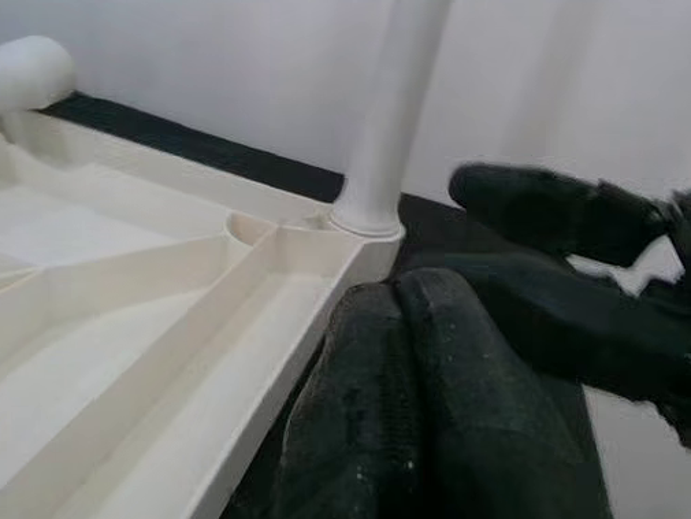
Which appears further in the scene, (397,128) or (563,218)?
(397,128)

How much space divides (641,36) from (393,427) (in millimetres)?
496

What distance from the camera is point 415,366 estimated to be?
0.070 meters

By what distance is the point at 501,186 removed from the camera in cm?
20.2

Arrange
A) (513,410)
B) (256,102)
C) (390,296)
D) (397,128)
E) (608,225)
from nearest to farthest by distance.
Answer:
(513,410), (390,296), (608,225), (397,128), (256,102)

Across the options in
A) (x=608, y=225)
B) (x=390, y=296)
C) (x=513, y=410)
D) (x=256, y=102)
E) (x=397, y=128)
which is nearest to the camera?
(x=513, y=410)

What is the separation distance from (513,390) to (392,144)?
342 millimetres

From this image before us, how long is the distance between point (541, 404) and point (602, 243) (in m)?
0.165

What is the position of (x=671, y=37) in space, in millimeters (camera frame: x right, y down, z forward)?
(265, -181, 439)

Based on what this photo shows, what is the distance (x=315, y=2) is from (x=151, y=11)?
0.183 meters

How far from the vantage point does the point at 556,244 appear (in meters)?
0.210

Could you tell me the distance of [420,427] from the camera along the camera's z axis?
62 millimetres

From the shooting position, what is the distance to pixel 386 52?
1.236ft

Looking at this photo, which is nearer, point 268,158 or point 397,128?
point 397,128

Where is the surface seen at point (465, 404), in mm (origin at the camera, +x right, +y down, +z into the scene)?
(13, 16, 61)

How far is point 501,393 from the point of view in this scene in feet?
0.203

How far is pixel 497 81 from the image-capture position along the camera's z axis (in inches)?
19.42

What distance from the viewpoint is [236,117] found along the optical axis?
0.594 m

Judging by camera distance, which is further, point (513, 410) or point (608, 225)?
point (608, 225)

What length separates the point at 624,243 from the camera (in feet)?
0.672

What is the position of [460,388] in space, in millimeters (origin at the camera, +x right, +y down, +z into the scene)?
(13, 14, 63)

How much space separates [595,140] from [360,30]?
237 millimetres

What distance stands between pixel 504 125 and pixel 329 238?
0.232m
